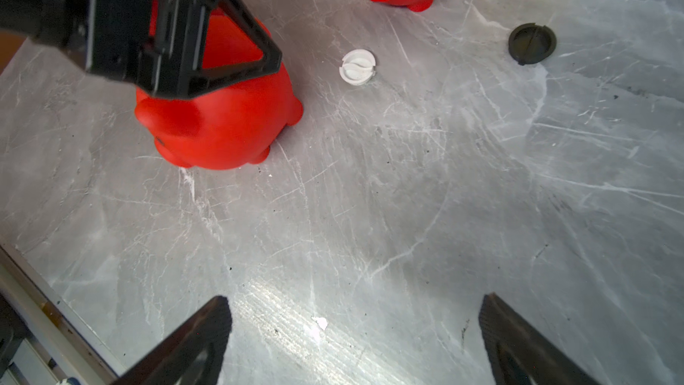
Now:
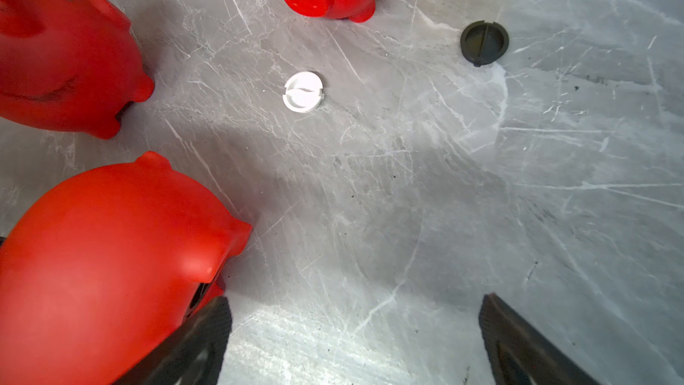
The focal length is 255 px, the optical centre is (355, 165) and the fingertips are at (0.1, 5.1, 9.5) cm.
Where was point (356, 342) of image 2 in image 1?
[373, 282]
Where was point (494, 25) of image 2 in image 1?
[544, 28]
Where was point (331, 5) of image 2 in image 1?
out of view
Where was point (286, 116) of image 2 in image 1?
[339, 86]
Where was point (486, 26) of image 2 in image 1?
[536, 28]
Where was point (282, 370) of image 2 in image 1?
[309, 291]
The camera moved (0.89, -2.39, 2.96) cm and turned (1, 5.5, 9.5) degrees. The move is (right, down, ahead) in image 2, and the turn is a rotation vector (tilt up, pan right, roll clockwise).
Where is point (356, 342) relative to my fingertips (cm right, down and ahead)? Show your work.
Same point in image 1: (373, 282)
Lens distortion: small
With the camera's turn undone = (373, 282) rotated by (-1, -5.5, -9.5) degrees = (368, 284)
Disparity in y = 284 - 342 = -58 px
Pixels from centre = 284 - 165 = 119 px
Depth = (focal length · move down - pixels from centre · move ahead) / disparity = (255 · (-2.39) - 119 · 2.96) / (-58) = (-609.45 - 352.24) / (-58) = -961.69 / (-58) = 16.6 cm
Right of the camera ≈ 0.1 cm
Down from the camera ≈ 10.8 cm
From the fingertips = (right, down, depth) - fingertips = (0.1, 10.8, 16.6) - (0.1, 5.1, 9.5) = (0.0, 5.7, 7.1) cm
Between the fingers? no
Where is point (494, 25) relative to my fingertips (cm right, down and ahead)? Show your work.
Same point in image 1: (544, 28)
Lens distortion: small
With the camera's turn undone = (544, 28) rotated by (-1, -5.5, -9.5) degrees = (485, 16)
Disparity in x = 485 - 494 = -9 px, too small to triangulate
Estimated depth ≈ 20.3 cm
Right of the camera ≈ 11.2 cm
Down from the camera ≈ -10.4 cm
From the fingertips = (right, down, depth) - fingertips = (11.2, -10.4, 20.3) - (0.1, 5.1, 9.5) = (11.1, -15.5, 10.8) cm
Between the fingers? no
